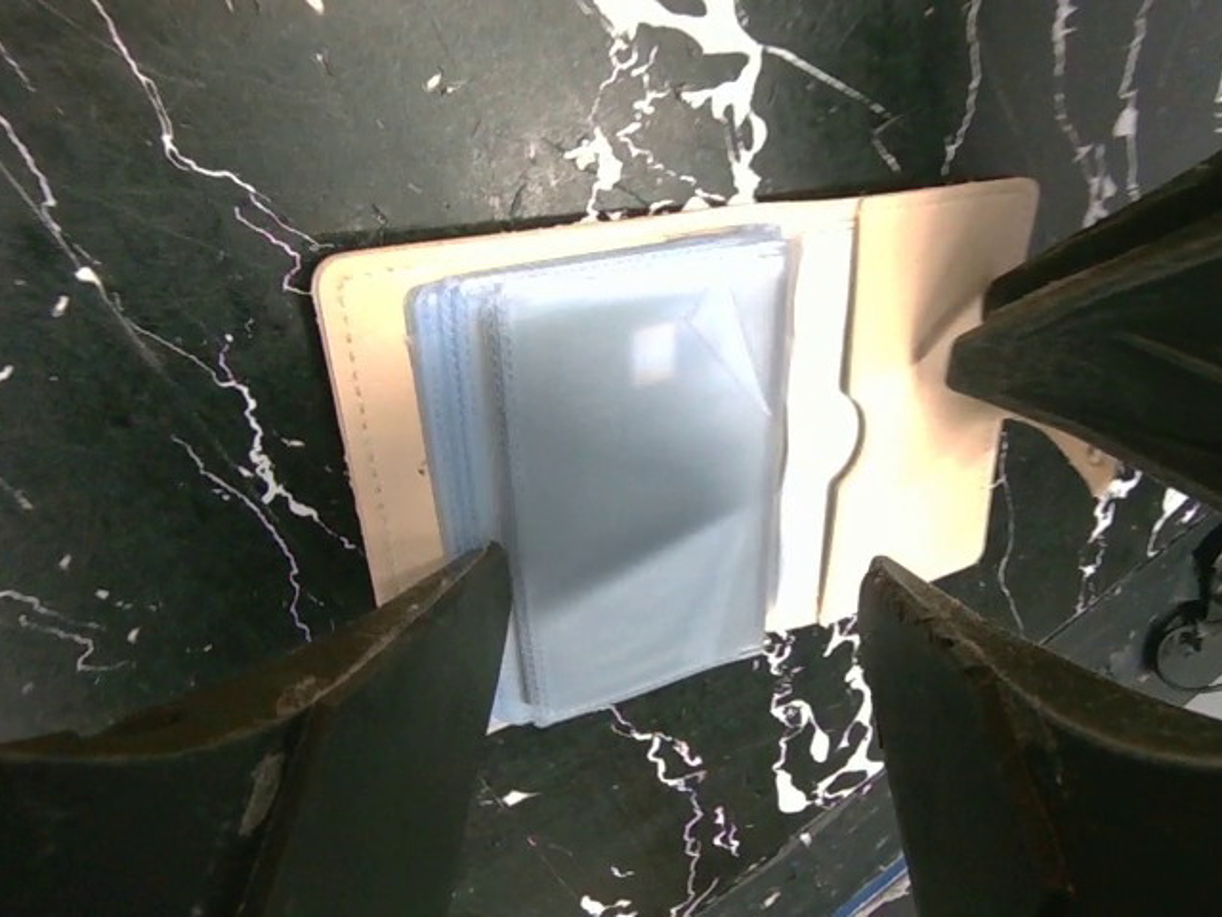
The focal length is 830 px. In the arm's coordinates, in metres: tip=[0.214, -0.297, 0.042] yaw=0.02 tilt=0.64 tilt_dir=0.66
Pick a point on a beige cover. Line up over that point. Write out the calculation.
Beige cover: pixel (944, 237)
Where the gripper would land: (627, 514)
Error right in the picture ≈ 0.081 m
Error up in the picture ≈ 0.044 m
Picture right, in the arm's axes = (cos(yaw), sin(yaw)) = (cos(0.02), sin(0.02)) = (1.000, 0.020)
Picture up, in the arm's axes = (-sin(yaw), cos(yaw)) = (-0.020, 1.000)
Move = error right × picture right + error up × picture up = 0.081 × (1.000, 0.020) + 0.044 × (-0.020, 1.000) = (0.080, 0.046) m
Target = tip + move = (0.214, -0.297) + (0.080, 0.046) = (0.294, -0.251) m
Distance to move = √(0.080² + 0.046²) = 0.092 m
Lined up before the move (within 0.02 m)? 0.092 ≥ 0.02, so no
